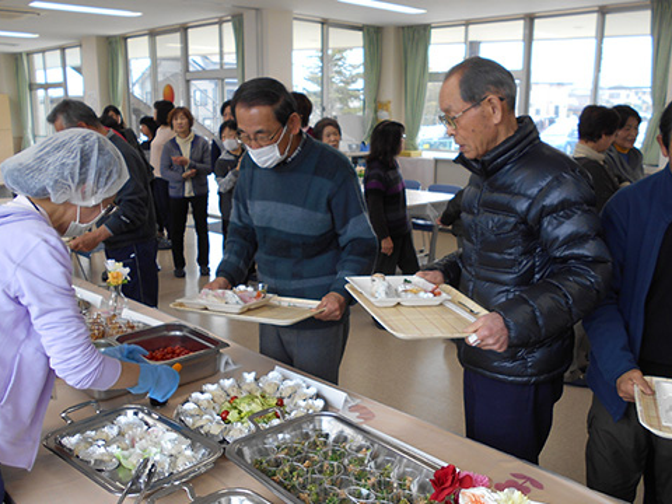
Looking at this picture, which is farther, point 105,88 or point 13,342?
point 105,88

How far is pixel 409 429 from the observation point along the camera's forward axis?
1.35 metres

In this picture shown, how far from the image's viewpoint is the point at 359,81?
873 centimetres

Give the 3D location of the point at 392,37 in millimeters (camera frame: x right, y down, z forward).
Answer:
(854, -3223, 8483)

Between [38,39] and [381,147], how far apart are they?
9.66 metres

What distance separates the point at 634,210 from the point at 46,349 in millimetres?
1338

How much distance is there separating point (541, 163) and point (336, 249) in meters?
0.76

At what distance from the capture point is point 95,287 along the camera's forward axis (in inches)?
99.4

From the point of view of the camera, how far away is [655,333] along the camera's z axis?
136 centimetres

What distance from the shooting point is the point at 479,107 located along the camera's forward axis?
1303mm

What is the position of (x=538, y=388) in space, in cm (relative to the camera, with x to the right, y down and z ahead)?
(51, 34, 141)

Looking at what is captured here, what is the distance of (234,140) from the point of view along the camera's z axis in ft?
15.2

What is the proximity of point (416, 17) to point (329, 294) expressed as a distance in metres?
6.87

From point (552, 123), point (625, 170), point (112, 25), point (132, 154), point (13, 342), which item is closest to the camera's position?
point (13, 342)

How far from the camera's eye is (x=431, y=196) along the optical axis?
5.04m

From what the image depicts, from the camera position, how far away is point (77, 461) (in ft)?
3.94

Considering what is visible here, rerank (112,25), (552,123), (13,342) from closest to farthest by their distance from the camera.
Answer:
(13,342)
(552,123)
(112,25)

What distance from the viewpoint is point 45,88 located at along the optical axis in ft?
41.7

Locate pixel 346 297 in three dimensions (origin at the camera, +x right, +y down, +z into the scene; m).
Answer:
(0.03, 0.14, 1.74)

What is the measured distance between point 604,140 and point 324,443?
2500mm

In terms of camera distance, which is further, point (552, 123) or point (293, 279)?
point (552, 123)

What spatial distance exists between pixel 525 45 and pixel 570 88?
2.82 feet
